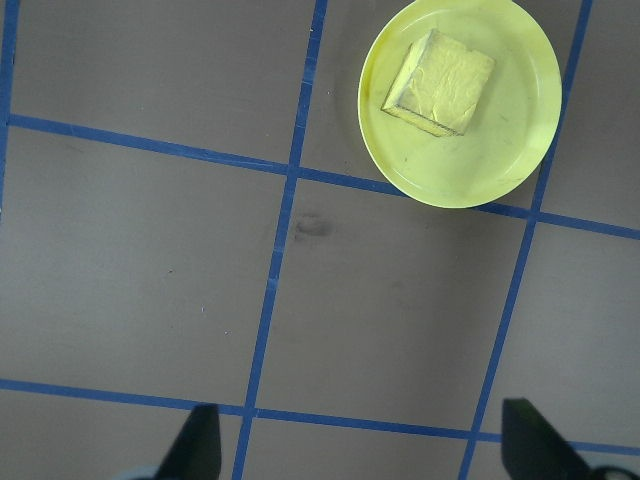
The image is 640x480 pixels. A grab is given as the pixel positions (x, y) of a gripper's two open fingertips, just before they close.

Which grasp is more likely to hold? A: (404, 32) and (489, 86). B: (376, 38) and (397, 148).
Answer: A

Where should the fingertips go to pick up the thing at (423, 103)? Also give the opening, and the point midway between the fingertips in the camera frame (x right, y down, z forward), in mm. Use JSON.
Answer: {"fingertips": [[420, 31], [452, 138]], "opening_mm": 90, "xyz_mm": [94, -127, 382]}

